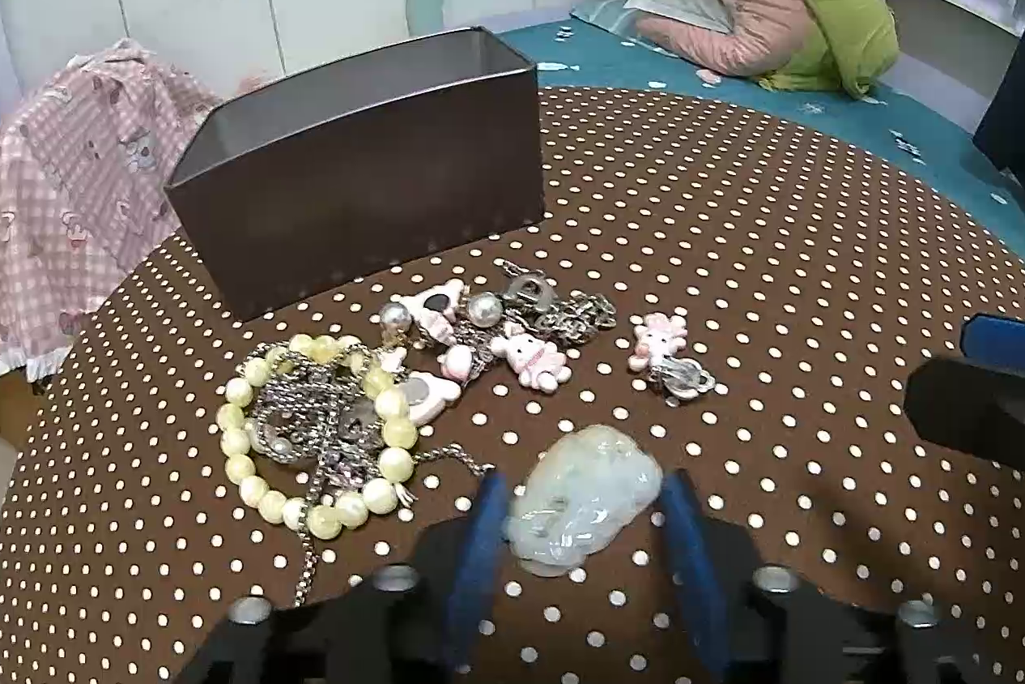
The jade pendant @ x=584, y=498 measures 28 millimeters across.
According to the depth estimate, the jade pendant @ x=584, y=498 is 121 millimeters from the camera.
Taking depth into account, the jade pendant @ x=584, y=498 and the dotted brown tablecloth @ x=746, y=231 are 141 millimeters apart.
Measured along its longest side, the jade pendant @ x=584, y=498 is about 43 millimeters.
